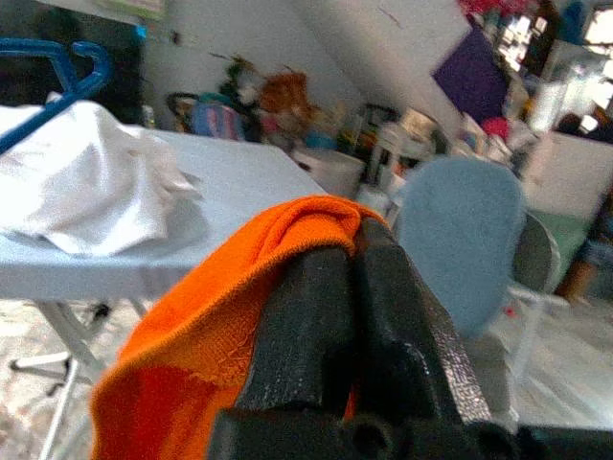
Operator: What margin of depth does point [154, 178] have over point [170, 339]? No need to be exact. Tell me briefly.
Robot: by 385 millimetres
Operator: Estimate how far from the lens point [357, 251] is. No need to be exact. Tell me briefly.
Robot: I'd estimate 77 millimetres.
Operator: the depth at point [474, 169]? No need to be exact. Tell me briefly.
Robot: Somewhere near 1002 millimetres.
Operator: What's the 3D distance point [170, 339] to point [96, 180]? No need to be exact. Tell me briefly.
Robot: It's about 386 millimetres.
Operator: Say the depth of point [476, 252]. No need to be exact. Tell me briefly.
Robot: I'd estimate 948 millimetres.
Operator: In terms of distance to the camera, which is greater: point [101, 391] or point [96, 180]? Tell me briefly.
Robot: That would be point [96, 180].
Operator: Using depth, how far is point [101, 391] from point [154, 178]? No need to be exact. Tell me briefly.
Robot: Straight line: 415 millimetres.
